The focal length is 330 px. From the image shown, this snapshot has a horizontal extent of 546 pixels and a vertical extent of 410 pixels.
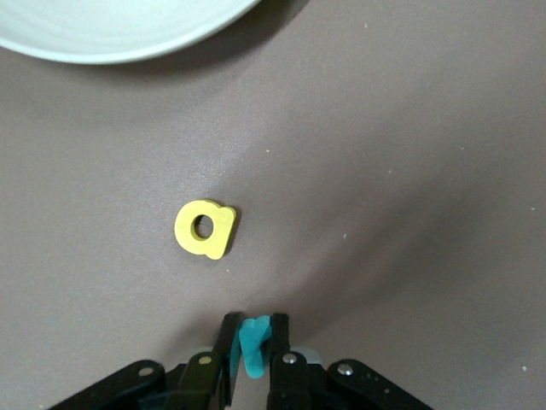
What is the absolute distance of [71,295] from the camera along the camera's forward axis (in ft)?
0.521

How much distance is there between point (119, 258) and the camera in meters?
0.157

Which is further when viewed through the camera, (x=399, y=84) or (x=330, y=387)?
(x=399, y=84)

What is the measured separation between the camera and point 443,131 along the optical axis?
15.1cm

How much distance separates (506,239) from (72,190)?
20.6 cm

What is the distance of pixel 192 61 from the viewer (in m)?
0.152

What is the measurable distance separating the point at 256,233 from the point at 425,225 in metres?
0.079

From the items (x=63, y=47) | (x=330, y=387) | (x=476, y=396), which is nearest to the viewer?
(x=330, y=387)

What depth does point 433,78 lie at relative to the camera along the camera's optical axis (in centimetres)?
15.0

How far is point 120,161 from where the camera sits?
0.155 meters

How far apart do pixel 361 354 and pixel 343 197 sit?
75 mm

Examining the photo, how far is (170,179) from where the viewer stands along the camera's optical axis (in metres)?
0.155

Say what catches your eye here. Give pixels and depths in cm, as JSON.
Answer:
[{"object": "beige plate", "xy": [103, 38], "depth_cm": 14.0}]

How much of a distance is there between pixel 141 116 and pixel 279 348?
120 mm

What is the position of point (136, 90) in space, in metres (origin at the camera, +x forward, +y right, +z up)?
(0.153, -0.065, 0.055)

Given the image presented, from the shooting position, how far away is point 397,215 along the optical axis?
0.154 m

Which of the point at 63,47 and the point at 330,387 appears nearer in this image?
the point at 330,387

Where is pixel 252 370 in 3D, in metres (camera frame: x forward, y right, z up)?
(0.152, -0.011, -0.075)
